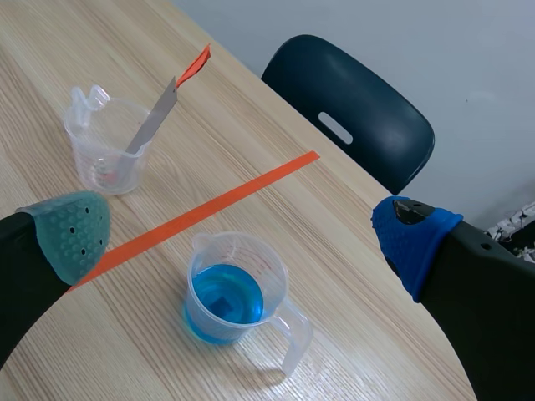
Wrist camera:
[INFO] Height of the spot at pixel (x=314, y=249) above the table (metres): 0.000
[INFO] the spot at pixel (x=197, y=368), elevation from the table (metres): 0.000
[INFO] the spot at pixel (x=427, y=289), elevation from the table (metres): 0.286
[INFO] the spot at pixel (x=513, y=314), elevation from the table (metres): 0.309
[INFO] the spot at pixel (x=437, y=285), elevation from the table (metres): 0.291
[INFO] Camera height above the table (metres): 0.353
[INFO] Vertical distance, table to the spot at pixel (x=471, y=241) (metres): 0.307
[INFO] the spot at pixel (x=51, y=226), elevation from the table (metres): 0.269
